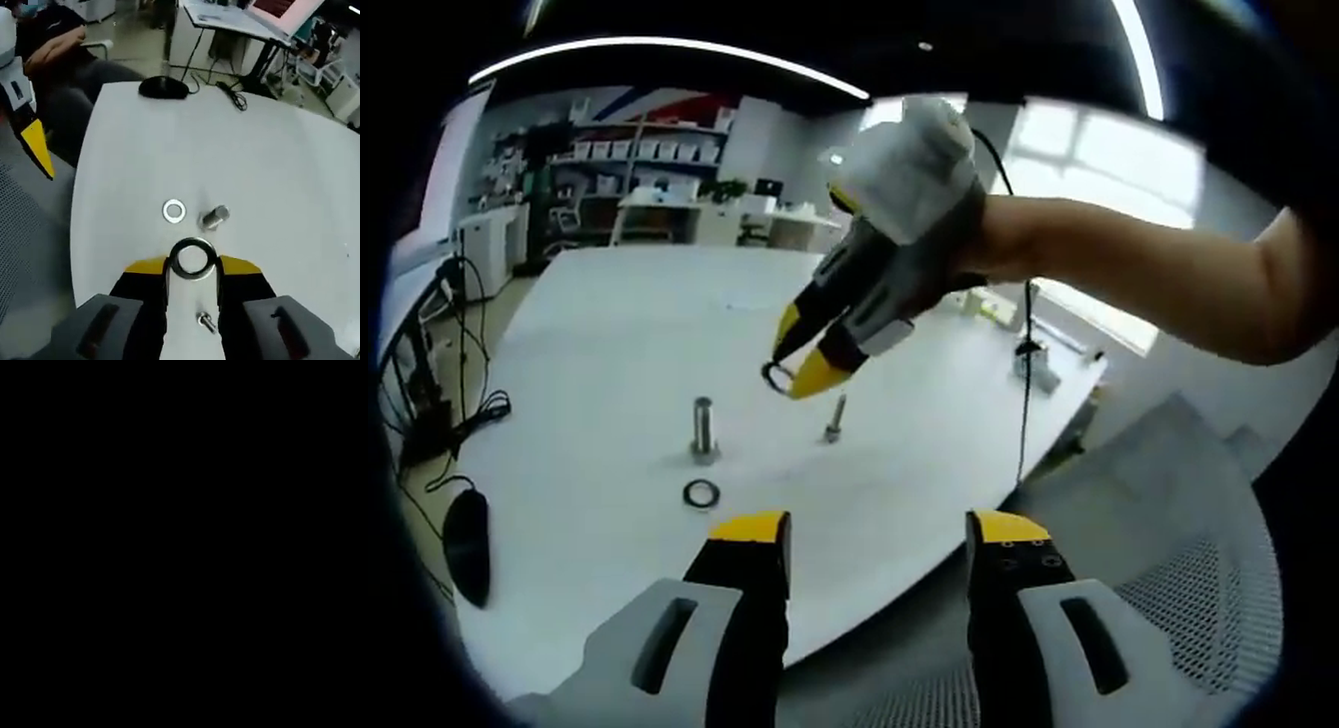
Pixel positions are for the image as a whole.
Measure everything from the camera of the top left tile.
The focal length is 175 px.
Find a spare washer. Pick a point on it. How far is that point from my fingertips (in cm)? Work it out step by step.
Where the fingertips would meet: pixel (203, 251), depth ≈ 12.8 cm
Spare washer: pixel (174, 211), depth ≈ 25.9 cm
Ahead = object depth - fingertip depth = 25.9 - 12.8 = 13.1 cm
Right of the fingertips ≈ -3.2 cm
Down from the fingertips ≈ -0.8 cm
Total distance = sqrt(ahead^2 + right^2 + down^2) = sqrt(13.1^2 + (-3.2)^2 + (-0.8)^2) = 13.5 cm
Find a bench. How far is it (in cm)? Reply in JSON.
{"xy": [282, 173], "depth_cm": 33.3}
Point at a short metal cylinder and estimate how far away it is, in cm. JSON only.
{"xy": [215, 217], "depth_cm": 20.4}
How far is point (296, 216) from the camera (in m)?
0.30
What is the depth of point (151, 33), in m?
2.22
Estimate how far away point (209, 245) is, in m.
0.13
